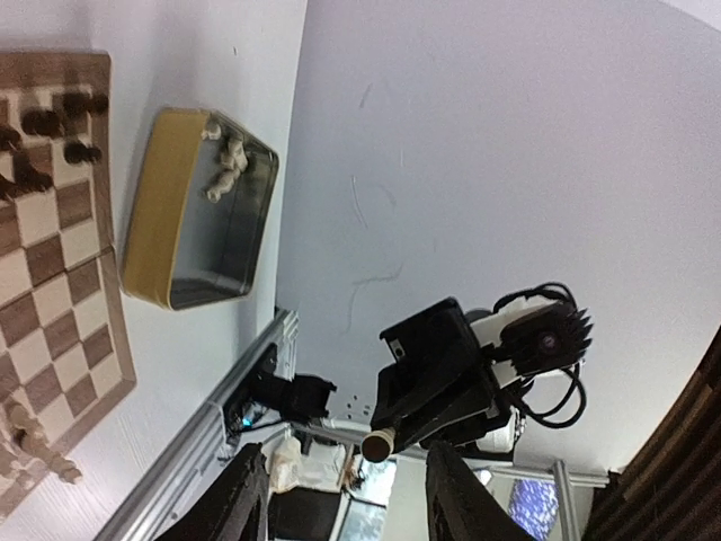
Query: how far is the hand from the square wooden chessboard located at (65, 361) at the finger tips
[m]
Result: 0.246
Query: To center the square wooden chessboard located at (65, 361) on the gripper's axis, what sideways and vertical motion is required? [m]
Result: left: 0.208, down: 0.072
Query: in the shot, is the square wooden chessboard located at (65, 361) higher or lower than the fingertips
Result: higher
